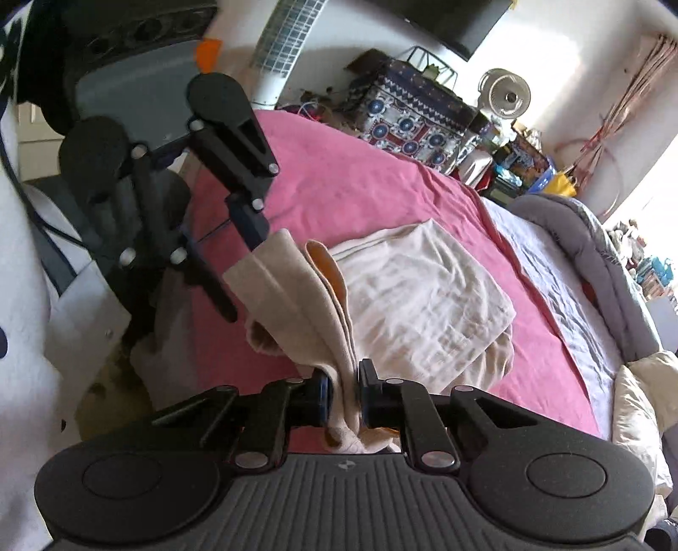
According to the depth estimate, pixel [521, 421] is 2.6 in from the camera.
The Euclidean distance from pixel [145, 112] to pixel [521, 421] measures 7.9 in.
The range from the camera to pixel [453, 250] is 16.1 in.
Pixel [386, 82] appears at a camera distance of 44.5 in.
